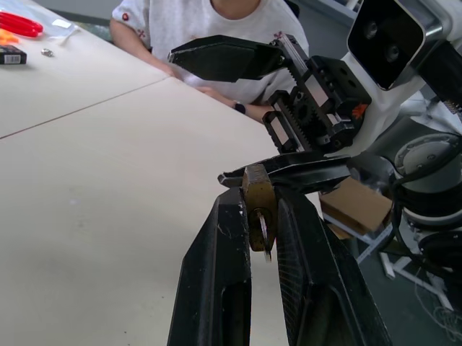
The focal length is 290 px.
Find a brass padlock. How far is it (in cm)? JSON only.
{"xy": [258, 205], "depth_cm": 9.3}
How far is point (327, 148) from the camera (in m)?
0.161
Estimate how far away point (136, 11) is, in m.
0.745
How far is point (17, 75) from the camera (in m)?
0.350
